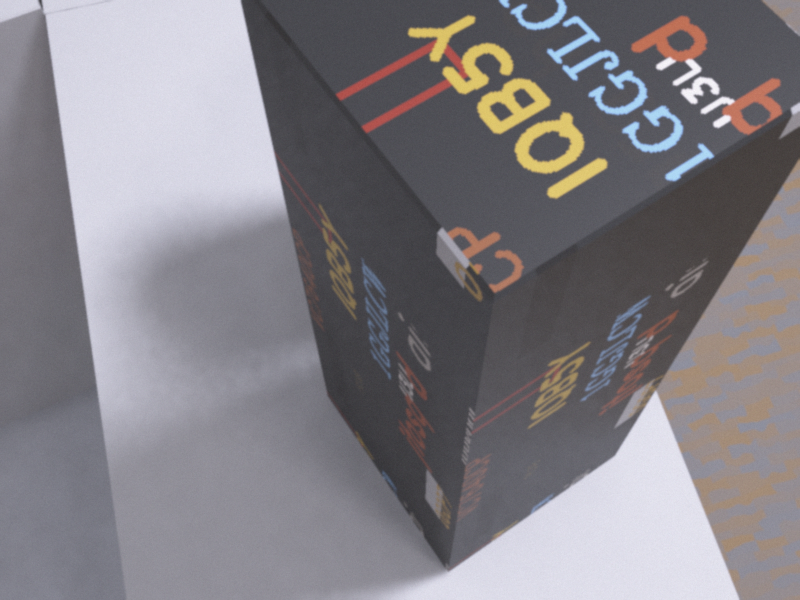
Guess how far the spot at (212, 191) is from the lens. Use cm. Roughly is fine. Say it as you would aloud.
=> Thirty-eight centimetres.
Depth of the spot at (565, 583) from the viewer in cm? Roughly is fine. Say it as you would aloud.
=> Thirty-one centimetres.
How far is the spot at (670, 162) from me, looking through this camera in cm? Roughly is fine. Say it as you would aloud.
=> Fifteen centimetres.
